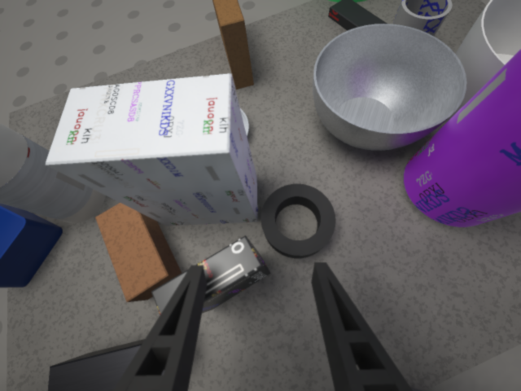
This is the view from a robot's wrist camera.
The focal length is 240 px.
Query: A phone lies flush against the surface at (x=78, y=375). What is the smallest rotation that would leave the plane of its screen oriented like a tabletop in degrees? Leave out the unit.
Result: 0
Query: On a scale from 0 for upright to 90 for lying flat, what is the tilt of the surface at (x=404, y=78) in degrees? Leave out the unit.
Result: 32
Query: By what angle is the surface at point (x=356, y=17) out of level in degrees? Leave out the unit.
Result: 0
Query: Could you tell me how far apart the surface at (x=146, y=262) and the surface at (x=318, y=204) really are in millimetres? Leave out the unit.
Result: 124
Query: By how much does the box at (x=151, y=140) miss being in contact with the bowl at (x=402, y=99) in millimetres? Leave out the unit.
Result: 58
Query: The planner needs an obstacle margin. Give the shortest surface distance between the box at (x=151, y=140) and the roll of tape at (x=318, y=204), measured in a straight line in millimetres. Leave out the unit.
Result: 4
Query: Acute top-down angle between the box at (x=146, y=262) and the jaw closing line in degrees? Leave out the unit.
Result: 59
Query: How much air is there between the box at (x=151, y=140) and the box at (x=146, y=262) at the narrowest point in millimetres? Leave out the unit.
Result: 5
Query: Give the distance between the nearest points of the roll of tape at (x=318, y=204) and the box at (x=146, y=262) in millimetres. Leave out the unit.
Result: 68
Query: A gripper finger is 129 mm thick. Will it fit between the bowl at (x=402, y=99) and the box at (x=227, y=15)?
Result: no
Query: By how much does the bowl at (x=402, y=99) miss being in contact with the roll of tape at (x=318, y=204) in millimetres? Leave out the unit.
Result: 41
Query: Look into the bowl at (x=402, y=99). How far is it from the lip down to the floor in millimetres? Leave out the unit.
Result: 49
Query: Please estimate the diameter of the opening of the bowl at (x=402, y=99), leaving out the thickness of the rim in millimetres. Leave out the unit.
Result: 96
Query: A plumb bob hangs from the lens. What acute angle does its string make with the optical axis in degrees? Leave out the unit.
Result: 21
